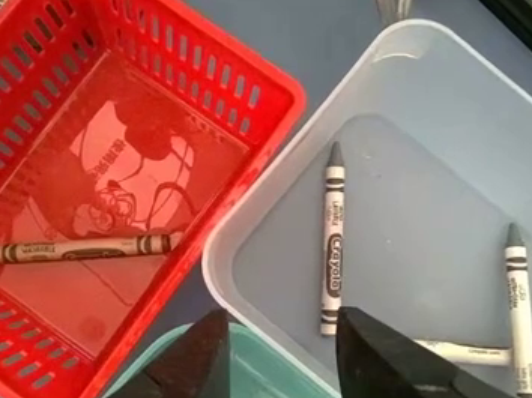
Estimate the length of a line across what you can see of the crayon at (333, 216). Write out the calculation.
Real span: about 8.9 cm
Edges: (330, 335), (336, 142)
Span in the image = sqrt((336 - 330)^2 + (335 - 142)^2) = 193 px
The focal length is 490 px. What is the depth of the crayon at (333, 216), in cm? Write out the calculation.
Distance from the camera = focal length * real span / span in the image = 490 * 8.9 / 193 = 22.6 cm
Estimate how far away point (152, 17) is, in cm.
19.1
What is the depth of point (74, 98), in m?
0.230
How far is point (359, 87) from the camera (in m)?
0.199
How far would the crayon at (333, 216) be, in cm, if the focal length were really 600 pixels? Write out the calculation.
Distance from the camera = focal length * real span / span in the image = 600 * 8.9 / 193 = 27.7 cm
